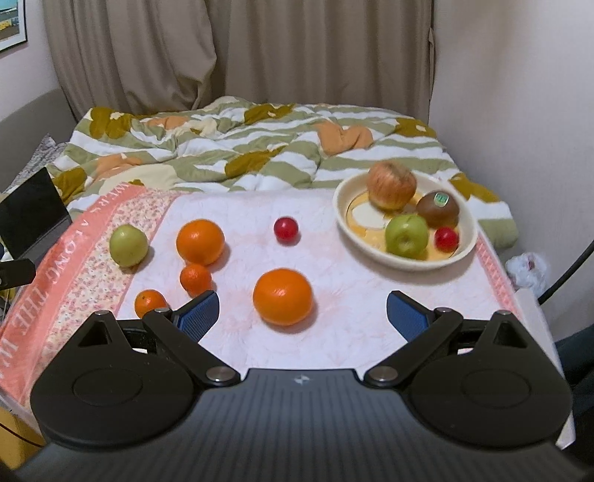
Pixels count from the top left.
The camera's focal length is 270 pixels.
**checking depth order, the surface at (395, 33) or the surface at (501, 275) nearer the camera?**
The surface at (501, 275)

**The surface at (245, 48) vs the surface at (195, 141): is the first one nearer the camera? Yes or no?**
No

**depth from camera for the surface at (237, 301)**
Approximately 28.5 cm

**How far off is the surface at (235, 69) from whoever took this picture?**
Approximately 125.1 cm

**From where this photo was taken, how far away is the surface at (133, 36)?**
Approximately 96.8 cm

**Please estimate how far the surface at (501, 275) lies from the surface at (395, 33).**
Approximately 136.6 cm

